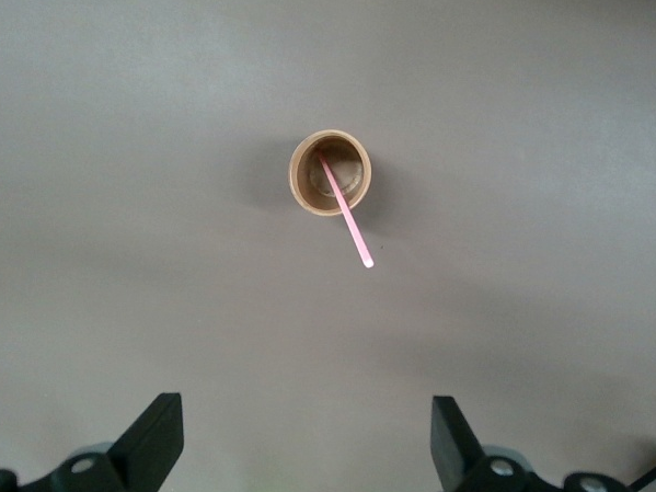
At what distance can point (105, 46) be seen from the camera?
0.523 metres

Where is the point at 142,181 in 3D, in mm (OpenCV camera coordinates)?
(-239, -83, 552)

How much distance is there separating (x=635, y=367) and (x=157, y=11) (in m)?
0.765

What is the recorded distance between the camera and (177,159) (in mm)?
544

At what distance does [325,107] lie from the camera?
1.703 feet

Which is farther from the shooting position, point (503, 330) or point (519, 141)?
point (503, 330)

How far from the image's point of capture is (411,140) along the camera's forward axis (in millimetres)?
520

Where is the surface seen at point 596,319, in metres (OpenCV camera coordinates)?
(0.355, 0.097, 0.546)

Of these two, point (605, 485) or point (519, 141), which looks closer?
point (605, 485)

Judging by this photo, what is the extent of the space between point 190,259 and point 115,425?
287 mm

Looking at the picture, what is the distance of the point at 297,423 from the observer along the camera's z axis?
0.607 m

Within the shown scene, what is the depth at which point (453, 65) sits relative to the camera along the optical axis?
0.499 meters

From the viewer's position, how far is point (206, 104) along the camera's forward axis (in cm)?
52.8

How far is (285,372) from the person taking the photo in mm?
592

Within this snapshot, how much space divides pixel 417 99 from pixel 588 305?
34.8cm

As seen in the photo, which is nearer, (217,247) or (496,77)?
(496,77)

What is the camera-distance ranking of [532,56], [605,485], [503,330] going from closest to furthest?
[605,485], [532,56], [503,330]

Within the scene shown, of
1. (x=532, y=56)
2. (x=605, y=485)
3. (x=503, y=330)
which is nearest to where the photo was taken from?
(x=605, y=485)

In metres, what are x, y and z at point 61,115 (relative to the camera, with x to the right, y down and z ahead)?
(-0.337, -0.165, 0.543)

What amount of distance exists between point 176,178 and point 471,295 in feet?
1.351

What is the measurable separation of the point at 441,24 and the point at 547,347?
0.433 metres

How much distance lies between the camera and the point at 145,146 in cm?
54.3

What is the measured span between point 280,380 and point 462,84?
0.454m
